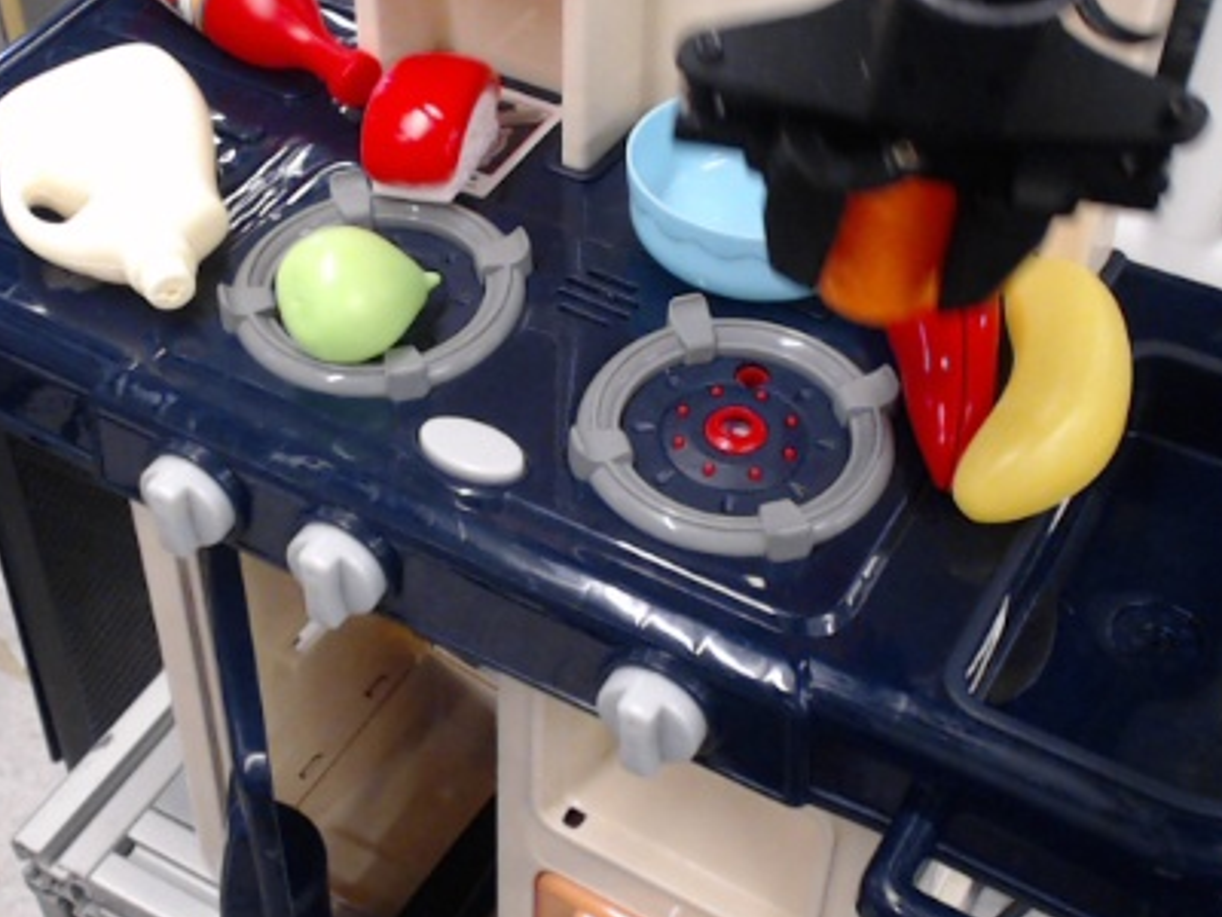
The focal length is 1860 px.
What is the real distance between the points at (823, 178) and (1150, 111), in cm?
6.4
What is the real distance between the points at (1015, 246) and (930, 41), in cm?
6.4
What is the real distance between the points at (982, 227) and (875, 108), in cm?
4.7
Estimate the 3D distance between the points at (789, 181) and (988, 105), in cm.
4.5
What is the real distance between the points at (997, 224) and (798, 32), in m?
0.057
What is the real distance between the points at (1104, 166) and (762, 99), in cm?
7.1
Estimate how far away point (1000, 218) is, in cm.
37.7
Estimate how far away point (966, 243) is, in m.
0.408
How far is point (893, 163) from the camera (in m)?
0.382
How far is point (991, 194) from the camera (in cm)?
37.8
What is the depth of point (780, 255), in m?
0.404
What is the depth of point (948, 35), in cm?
33.4
